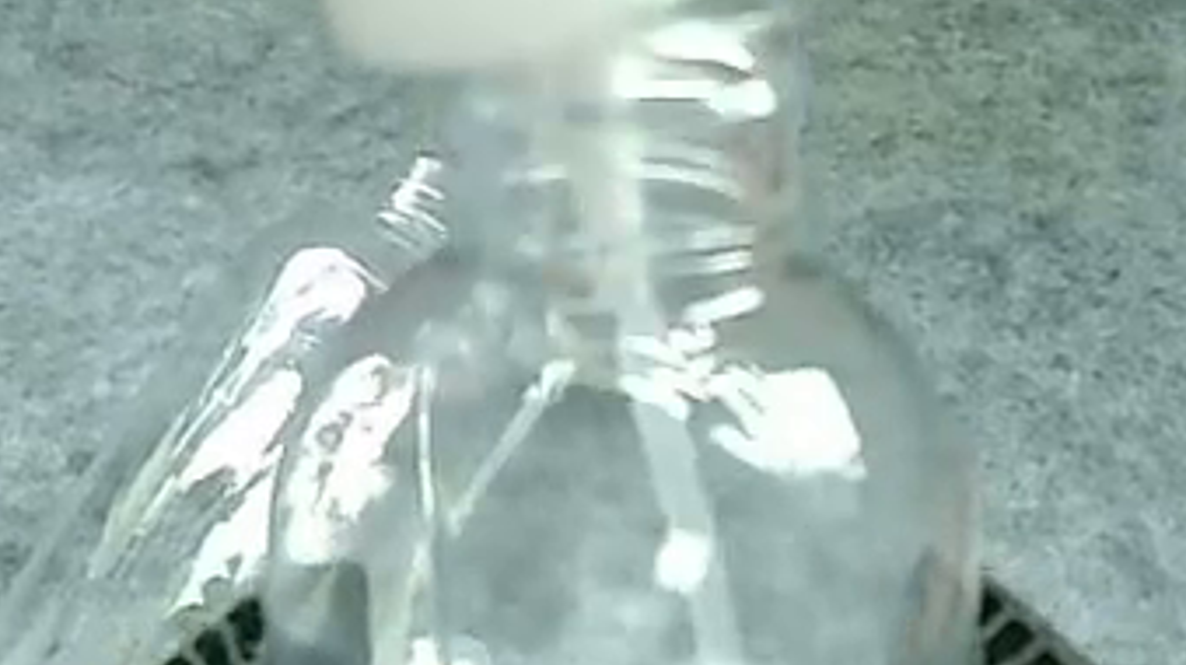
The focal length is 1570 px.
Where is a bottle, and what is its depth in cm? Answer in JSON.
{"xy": [620, 596], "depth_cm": 9.1}
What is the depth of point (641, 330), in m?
0.089
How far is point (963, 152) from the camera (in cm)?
26.4
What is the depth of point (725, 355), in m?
0.091
